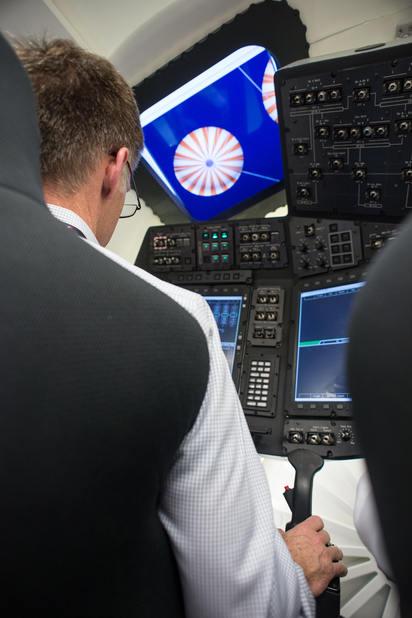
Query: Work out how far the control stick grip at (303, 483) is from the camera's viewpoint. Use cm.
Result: 75.8cm.
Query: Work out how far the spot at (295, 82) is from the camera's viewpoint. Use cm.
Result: 86.0cm.
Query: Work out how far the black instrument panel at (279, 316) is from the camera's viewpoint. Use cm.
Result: 99.5cm.
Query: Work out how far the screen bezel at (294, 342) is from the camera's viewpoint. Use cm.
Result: 94.6cm.
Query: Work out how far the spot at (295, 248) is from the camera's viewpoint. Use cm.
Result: 101.6cm.
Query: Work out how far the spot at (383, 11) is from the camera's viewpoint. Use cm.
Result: 97.5cm.
